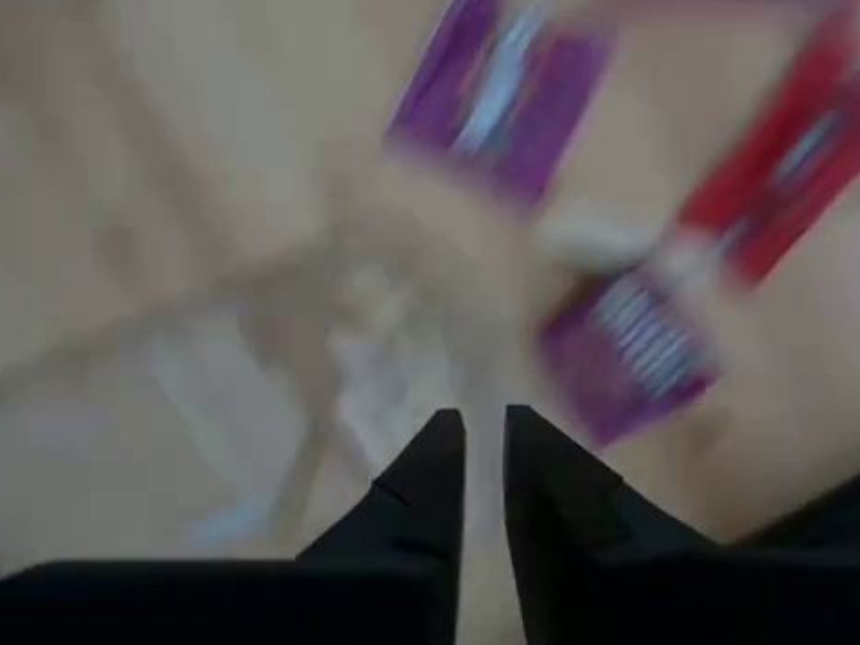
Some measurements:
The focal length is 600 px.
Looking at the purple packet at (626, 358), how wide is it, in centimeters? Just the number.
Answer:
6.4
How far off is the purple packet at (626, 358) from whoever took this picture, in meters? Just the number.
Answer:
0.260
